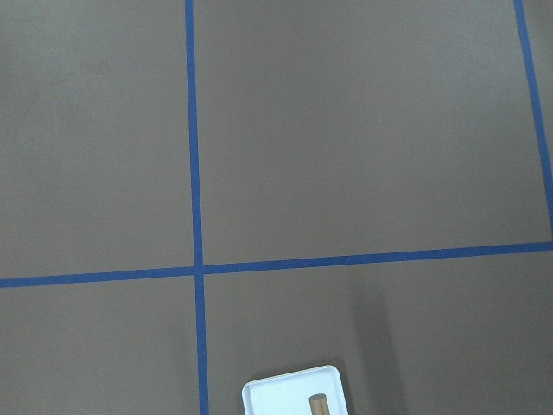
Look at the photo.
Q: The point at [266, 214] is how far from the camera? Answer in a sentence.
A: The distance from the camera to the point at [266, 214] is 458 mm.
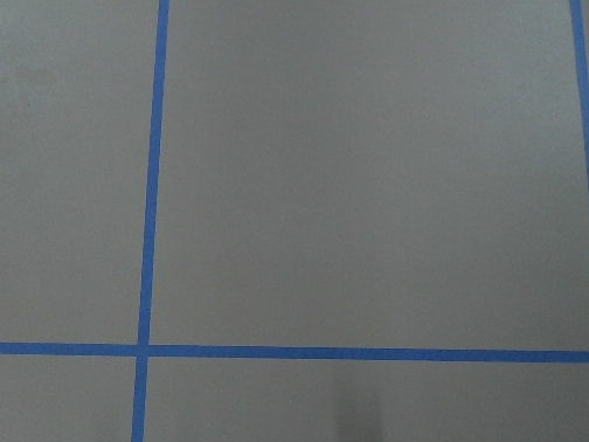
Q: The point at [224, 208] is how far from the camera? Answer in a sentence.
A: The distance from the camera to the point at [224, 208] is 490 mm.
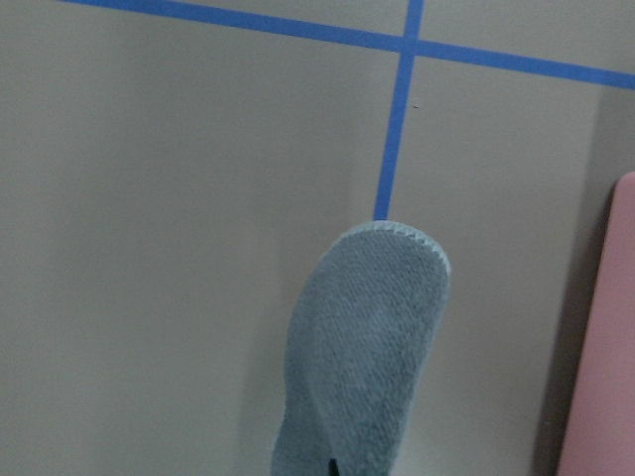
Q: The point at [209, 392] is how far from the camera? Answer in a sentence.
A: The distance from the camera to the point at [209, 392] is 329 mm.
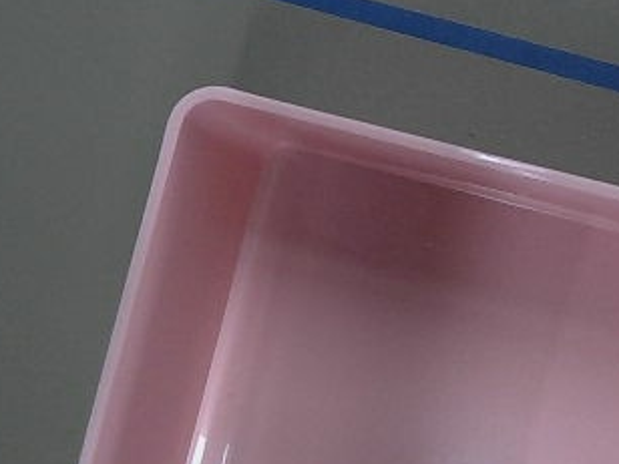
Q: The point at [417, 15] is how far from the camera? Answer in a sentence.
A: The distance from the camera to the point at [417, 15] is 381 mm.
